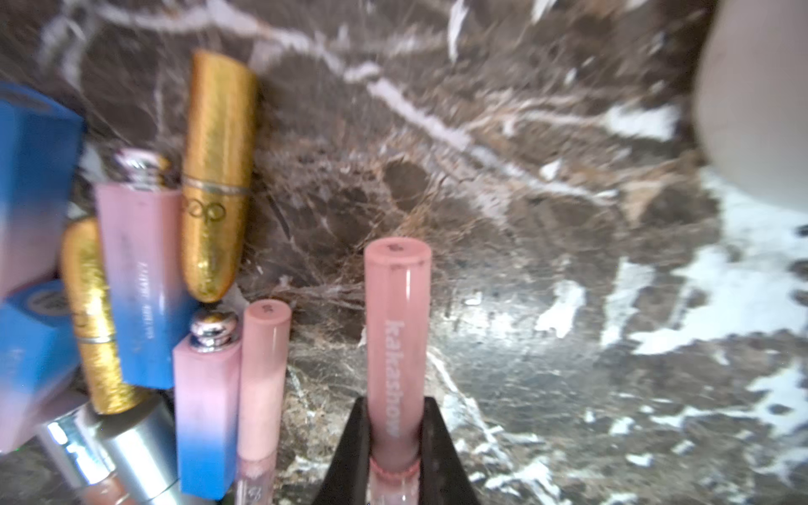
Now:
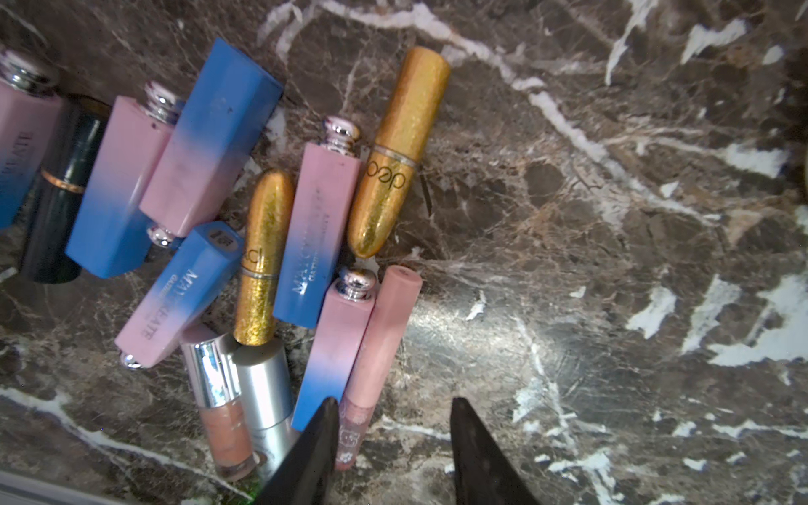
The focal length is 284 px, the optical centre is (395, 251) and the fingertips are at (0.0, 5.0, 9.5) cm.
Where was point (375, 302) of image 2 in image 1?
[240, 347]
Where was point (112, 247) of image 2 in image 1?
out of view
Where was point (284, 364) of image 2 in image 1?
[165, 421]
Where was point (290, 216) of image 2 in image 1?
[107, 270]
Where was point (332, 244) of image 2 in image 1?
[162, 294]
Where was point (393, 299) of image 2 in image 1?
[254, 343]
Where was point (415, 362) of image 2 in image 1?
[316, 398]
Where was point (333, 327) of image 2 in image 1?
[192, 385]
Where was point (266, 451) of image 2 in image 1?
out of view
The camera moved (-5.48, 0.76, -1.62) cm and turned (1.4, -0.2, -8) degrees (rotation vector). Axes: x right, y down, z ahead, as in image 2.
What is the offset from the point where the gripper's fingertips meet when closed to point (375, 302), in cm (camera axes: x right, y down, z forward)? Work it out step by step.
Match in image 1: (240, 347)
Lens distortion: small
Without the rotation = (240, 347) rotated by (-1.4, 0.2, 8) degrees = (228, 332)
Disparity in x = 228 - 375 = -147 px
Pixels from centre = 228 - 395 = -167 px
Depth = (focal length * move right - pixels from centre * move ahead) / disparity = (284 * (-5.48) - (-167) * (-1.62)) / (-147) = (-1556.32 - 270.54) / (-147) = -1826.86 / (-147) = 12.4 cm
Right of the camera = (x - centre x) * depth / focal length = (375 - 395) * 12.4 / 284 = -0.9 cm
Down from the camera = (y - centre y) * depth / focal length = (302 - 251) * 12.4 / 284 = 2.2 cm
Offset = (right, down, depth) - fingertips = (-0.9, 2.2, 12.4) - (0.0, 5.0, 9.5) = (-0.9, -2.8, 2.9) cm
Would the fingertips close on that exact spot? no
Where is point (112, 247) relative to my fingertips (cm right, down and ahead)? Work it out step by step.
Match in image 1: out of view, so can't triangulate
Estimated depth: about 11.7 cm
Right of the camera = (x - centre x) * depth / focal length = (112 - 395) * 11.7 / 284 = -11.7 cm
Down from the camera = (y - centre y) * depth / focal length = (247 - 251) * 11.7 / 284 = -0.2 cm
Offset = (right, down, depth) - fingertips = (-11.7, -0.2, 11.7) - (0.0, 5.0, 9.5) = (-11.7, -5.2, 2.2) cm
Would the fingertips close on that exact spot? no
